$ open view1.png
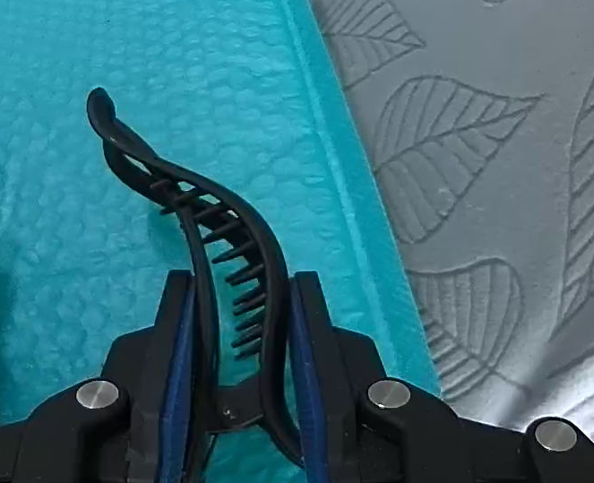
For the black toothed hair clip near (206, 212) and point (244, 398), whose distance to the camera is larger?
It would be the black toothed hair clip near (206, 212).

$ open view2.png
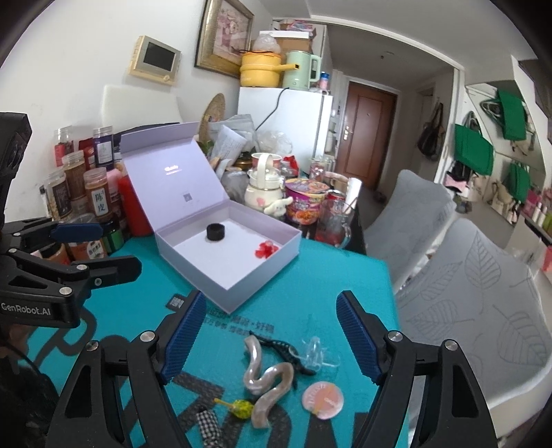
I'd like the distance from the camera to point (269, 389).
That's 201 millimeters.

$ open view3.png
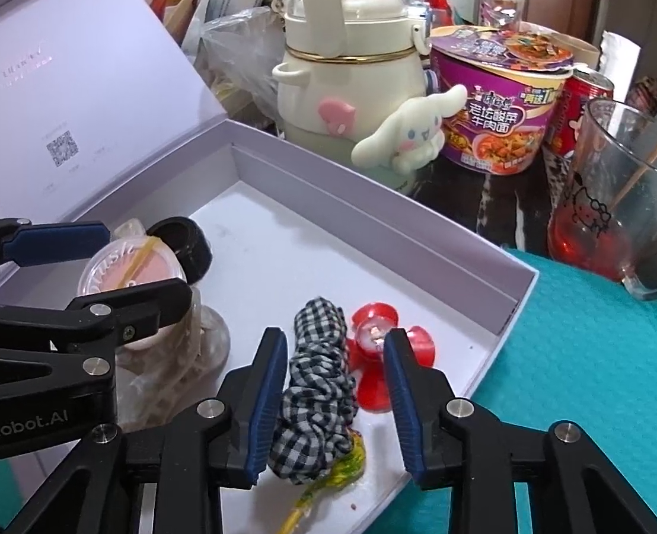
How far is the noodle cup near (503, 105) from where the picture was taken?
About 229 millimeters from the camera.

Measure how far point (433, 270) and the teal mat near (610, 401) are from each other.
roughly 126 millimeters

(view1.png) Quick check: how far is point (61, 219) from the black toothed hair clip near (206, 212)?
About 65 millimeters, straight-line.

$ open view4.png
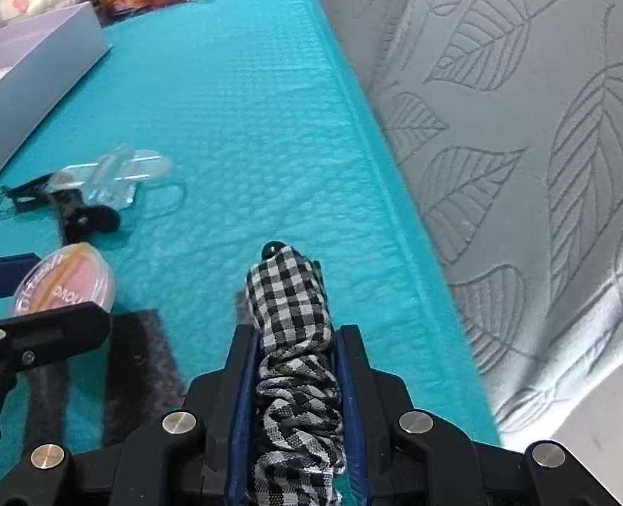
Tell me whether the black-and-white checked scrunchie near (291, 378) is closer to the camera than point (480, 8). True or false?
True.

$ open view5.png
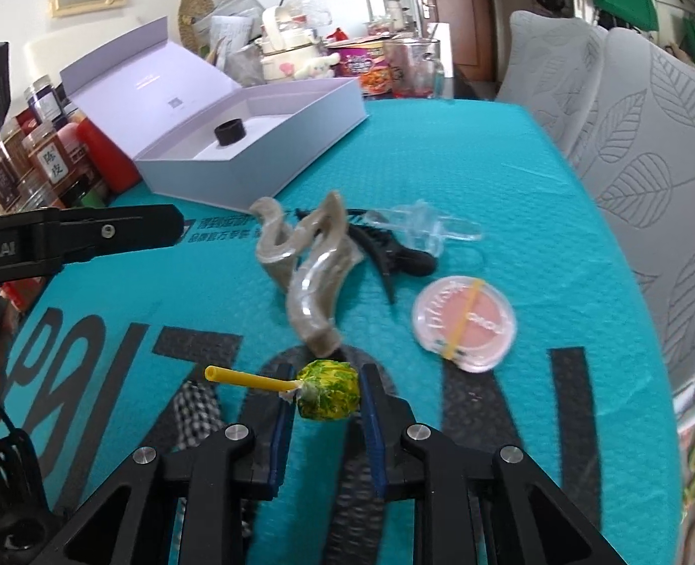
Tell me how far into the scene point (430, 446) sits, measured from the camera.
About 71 millimeters from the camera.

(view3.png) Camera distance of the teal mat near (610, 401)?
Its depth is about 141 millimeters.

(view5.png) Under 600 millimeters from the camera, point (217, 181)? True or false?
True.

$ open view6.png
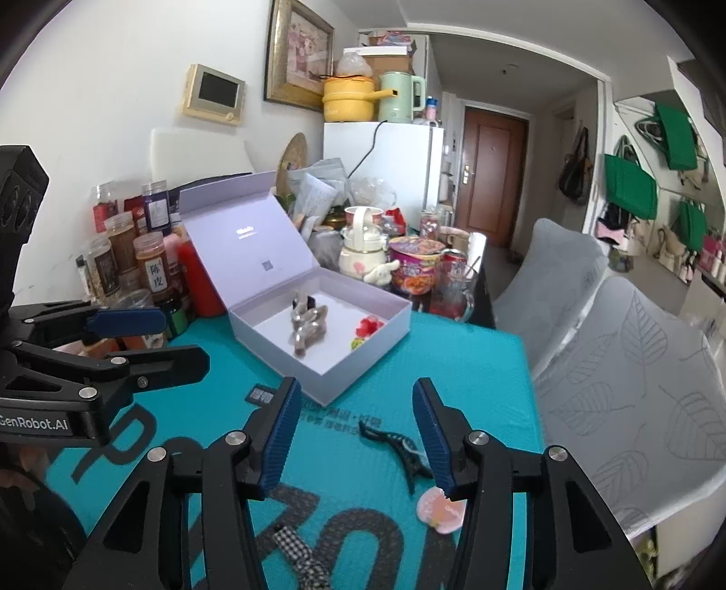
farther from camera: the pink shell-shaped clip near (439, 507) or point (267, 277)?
Point (267, 277), it's more distant.

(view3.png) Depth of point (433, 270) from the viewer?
That's 180 millimeters.

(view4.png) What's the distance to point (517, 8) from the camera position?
Close to 276 millimeters.

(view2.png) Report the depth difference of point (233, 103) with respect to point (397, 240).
The gap is 359 millimeters.

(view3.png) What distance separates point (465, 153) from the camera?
Estimated at 282 millimeters.

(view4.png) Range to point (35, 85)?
About 302 millimeters from the camera.

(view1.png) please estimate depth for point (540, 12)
That's 242 millimeters.

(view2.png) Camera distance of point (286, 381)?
201 millimeters from the camera.

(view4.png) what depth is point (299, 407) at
Looks like 94 millimeters.

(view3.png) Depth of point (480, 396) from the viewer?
Close to 161 millimeters.

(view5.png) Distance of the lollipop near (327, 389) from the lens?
It's about 105 millimeters away.

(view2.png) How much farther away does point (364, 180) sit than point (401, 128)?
1009 millimeters behind.

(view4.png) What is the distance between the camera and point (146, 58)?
Approximately 345 millimeters.

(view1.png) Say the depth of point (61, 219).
Approximately 161 millimeters.

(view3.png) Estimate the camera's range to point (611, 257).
About 176 millimeters.

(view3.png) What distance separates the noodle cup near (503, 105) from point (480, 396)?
~204 millimeters

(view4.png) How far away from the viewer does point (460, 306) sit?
334 millimeters, roughly.

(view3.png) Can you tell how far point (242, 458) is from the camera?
69 millimeters, roughly.

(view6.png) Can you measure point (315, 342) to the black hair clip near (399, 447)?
It's about 230 millimeters.

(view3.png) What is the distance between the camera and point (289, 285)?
It's roughly 208 millimeters from the lens.

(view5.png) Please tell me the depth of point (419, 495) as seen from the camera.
About 63 millimeters from the camera.

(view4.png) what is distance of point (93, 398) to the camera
Looks like 162 millimeters.

